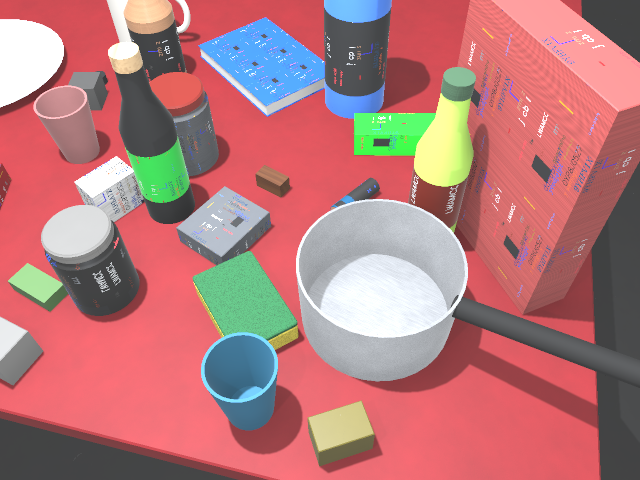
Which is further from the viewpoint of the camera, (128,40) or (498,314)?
(128,40)

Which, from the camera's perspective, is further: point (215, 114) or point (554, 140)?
point (215, 114)

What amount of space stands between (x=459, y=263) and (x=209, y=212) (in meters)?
0.31

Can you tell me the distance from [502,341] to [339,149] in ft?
1.14

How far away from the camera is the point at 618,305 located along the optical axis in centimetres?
166.7

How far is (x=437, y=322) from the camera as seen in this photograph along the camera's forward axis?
21.71 inches

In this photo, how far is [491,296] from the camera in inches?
26.81

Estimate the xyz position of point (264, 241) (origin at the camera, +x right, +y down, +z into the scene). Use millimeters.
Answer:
(-68, 2, 736)

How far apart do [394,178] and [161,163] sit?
30.4 centimetres

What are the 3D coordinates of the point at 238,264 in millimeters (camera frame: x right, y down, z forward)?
(-92, 28, 674)

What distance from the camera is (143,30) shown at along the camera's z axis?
840 millimetres

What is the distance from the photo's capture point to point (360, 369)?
1.976ft

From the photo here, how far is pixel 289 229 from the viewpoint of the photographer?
0.75 metres

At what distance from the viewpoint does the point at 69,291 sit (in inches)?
25.12

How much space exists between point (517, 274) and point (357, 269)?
7.00 inches

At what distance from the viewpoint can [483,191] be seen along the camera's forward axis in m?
0.66

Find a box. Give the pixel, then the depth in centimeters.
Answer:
[224,226], 71.5 centimeters

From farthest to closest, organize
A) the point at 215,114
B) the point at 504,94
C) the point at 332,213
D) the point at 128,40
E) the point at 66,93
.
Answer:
the point at 128,40, the point at 215,114, the point at 66,93, the point at 332,213, the point at 504,94
